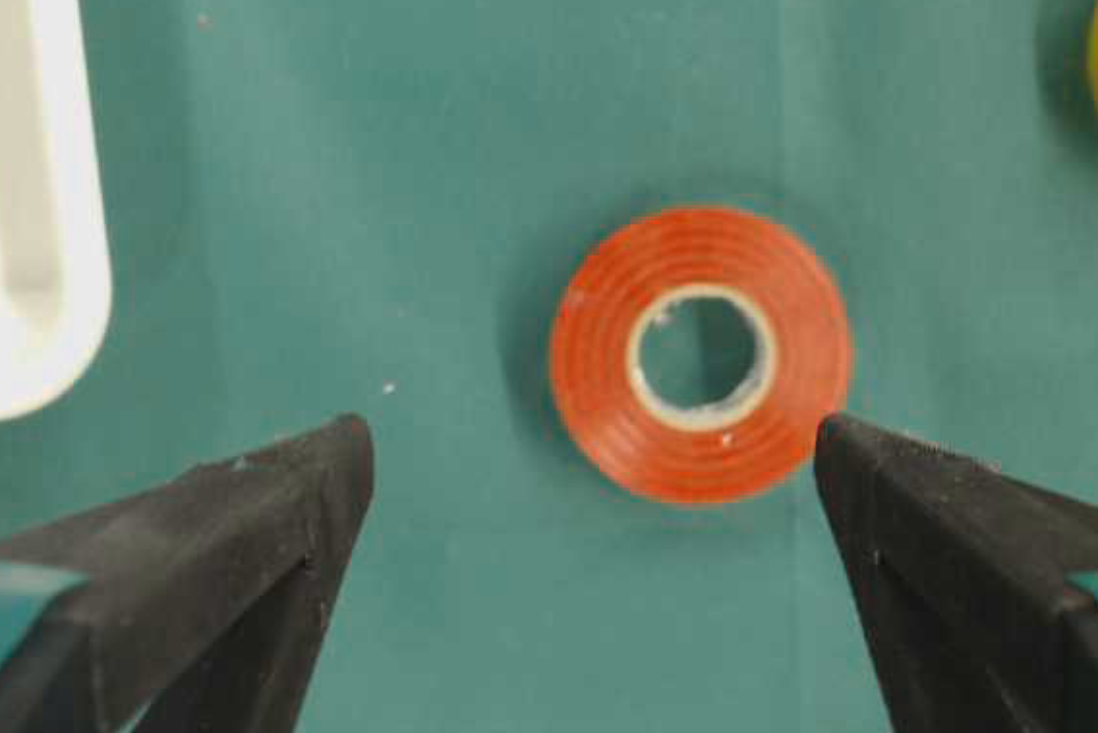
Query: how wide the orange tape roll is? I need it in inches.
Result: 2.9 in
